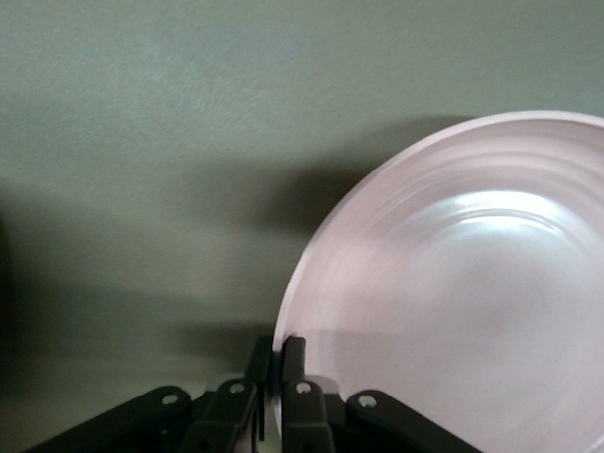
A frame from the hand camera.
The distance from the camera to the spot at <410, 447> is 9.1 centimetres.
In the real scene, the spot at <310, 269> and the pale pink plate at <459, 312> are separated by 7.4 centimetres, point to point.
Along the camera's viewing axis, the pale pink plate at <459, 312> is 17.4 centimetres out.
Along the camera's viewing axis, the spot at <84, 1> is 15.0 centimetres out.
